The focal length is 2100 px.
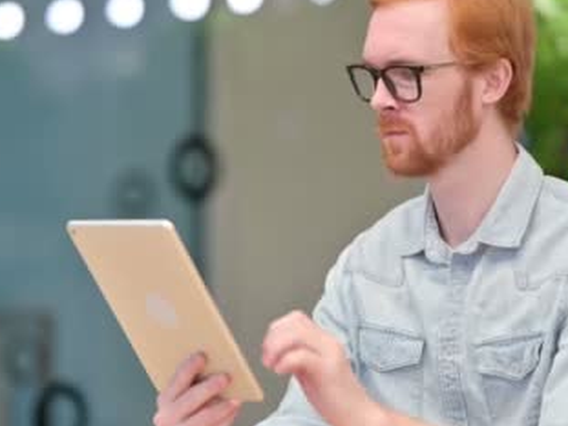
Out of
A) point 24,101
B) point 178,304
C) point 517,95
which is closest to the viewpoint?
point 178,304

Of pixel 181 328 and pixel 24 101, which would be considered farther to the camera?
pixel 24 101

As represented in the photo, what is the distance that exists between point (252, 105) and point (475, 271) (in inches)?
168

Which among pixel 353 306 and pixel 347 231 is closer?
pixel 353 306

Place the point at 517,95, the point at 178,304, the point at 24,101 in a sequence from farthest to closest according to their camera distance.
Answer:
the point at 24,101
the point at 517,95
the point at 178,304

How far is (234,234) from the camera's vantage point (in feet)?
22.1

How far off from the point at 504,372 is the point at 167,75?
13.6ft

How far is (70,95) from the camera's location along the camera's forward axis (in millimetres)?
6317

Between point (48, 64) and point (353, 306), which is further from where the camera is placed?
point (48, 64)

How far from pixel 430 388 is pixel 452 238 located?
190 millimetres

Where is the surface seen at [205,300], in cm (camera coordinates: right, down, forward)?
(-8, 9, 218)

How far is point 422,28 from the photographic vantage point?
2.55m

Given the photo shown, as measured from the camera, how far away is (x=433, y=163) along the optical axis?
257 centimetres

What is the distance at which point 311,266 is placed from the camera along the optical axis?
6.97m

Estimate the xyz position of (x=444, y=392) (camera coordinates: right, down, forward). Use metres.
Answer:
(0.20, 0.22, 2.58)

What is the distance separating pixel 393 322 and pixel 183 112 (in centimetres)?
401

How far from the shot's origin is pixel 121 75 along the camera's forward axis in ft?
21.2

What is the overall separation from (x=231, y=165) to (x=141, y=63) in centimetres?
47

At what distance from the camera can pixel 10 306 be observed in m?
6.10

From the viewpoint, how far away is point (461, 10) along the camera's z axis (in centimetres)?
256

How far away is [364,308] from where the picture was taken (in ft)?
8.85

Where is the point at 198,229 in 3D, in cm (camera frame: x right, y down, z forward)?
(-27, 5, 665)

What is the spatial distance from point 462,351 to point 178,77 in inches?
162
